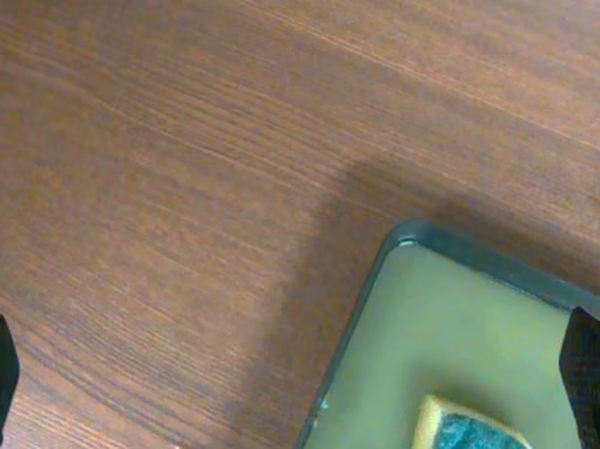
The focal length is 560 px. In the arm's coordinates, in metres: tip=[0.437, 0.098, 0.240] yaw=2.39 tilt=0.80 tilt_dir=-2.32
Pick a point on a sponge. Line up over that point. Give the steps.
Sponge: at (450, 424)
Going straight down, the gripper lands at: (293, 344)
Error right in the image ≈ 0.085 m
Error up in the image ≈ -0.041 m
Image right, in the arm's axes = (cos(yaw), sin(yaw)) = (cos(2.39), sin(2.39)) = (-0.731, 0.683)
Image up, in the arm's axes = (-sin(yaw), cos(yaw)) = (-0.683, -0.731)
Move = error right · image right + error up · image up = 0.085 · (-0.731, 0.683) + (-0.041) · (-0.683, -0.731) = (-0.034, 0.088) m
New position = tip + move = (0.437, 0.098) + (-0.034, 0.088) = (0.403, 0.186) m
Distance to move = √((-0.034)² + 0.088²) = 0.094 m
Lined up before moving (within 0.02 m)? 0.094 ≥ 0.02, so no
